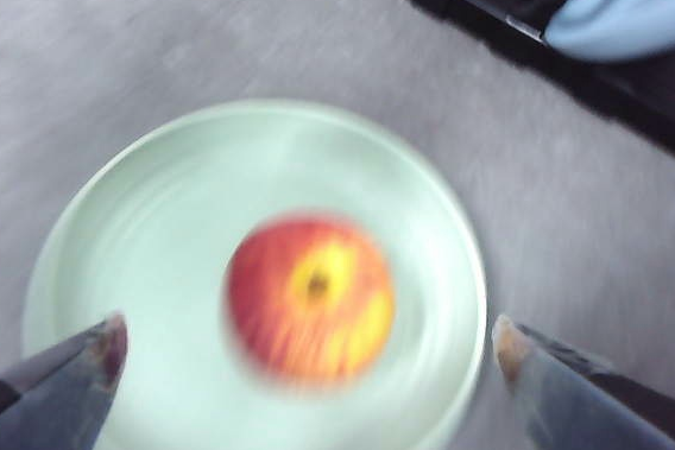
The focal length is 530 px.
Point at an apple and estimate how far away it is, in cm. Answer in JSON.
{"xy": [309, 283], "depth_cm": 19.4}
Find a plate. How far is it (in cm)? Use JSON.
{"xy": [201, 437], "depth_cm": 23.8}
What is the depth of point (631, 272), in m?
0.264
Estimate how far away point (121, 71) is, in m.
0.314
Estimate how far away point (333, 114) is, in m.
0.293
